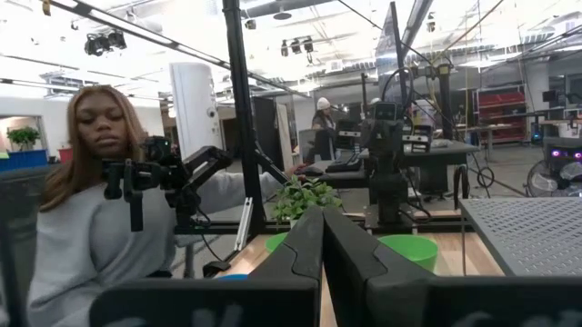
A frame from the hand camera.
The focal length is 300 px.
the spot at (402, 229) vs the spot at (75, 71) farther = spot at (75, 71)
range the spot at (254, 14) to the spot at (402, 229) (metres) = 3.9
the spot at (254, 14) observed depth (metres) = 3.9
estimated depth of the spot at (158, 40) (metres) = 3.7
the spot at (67, 92) depth (from camera) (metres) = 4.1
the spot at (204, 102) distance from viewpoint (metres) = 4.2
camera depth of the spot at (108, 35) (metres) = 3.7
